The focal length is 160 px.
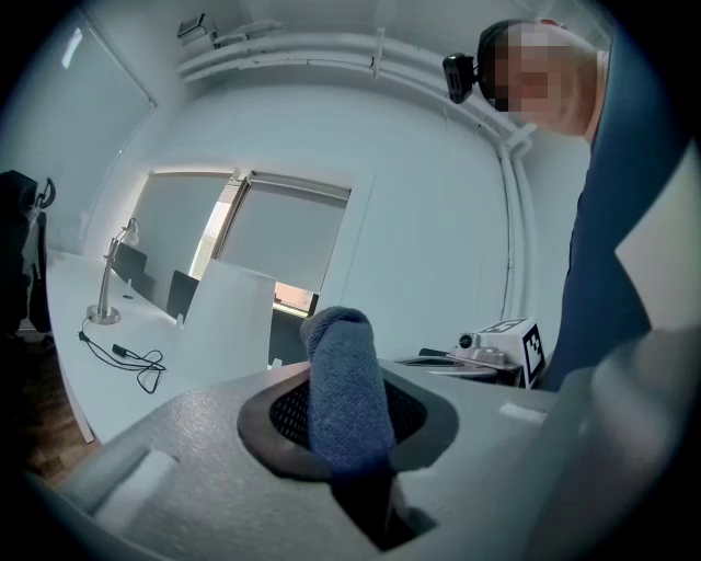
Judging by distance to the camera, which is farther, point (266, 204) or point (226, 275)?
point (266, 204)

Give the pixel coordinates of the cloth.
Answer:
[345,387]

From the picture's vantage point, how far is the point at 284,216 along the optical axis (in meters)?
0.949

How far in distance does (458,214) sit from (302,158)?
976 mm

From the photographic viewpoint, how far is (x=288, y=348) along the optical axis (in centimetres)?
62.6

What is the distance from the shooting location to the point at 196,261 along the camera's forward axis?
2.812 feet

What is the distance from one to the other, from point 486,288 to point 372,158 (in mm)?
1028

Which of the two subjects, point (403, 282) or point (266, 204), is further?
point (266, 204)

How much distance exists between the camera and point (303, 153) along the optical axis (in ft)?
2.702

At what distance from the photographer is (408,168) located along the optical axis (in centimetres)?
85.7

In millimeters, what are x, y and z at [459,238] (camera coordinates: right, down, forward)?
(632, -232, 834)

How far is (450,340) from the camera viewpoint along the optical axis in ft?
2.530

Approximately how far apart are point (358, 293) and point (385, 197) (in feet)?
1.721

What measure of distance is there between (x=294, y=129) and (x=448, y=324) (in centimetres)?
152.4

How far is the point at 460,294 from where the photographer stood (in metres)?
0.801

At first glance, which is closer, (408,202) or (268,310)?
(268,310)

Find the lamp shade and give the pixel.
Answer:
(236, 321)

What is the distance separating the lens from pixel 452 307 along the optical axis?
79.0cm

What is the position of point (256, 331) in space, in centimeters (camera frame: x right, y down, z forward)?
(-13.3, 7.6, 21.4)
